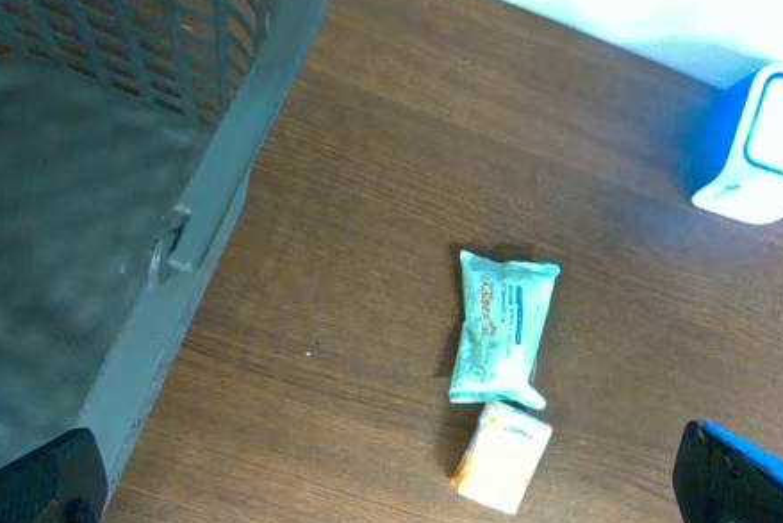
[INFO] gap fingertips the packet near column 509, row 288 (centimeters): 40.7
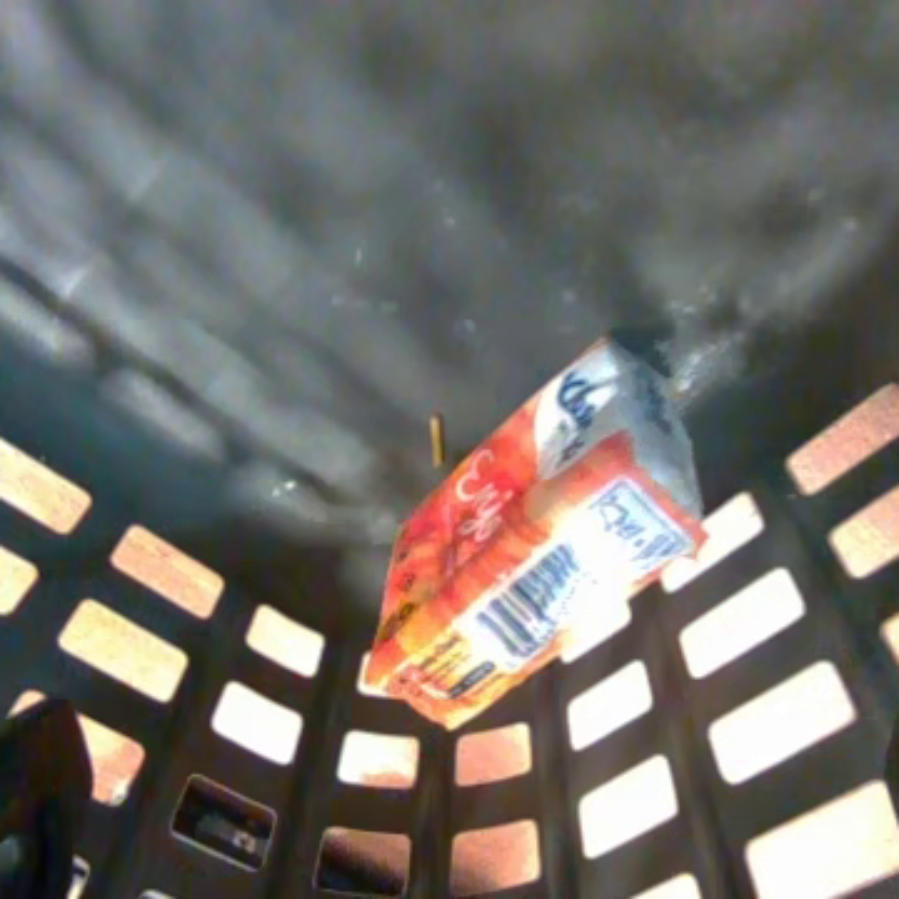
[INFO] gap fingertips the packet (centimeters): 5.7
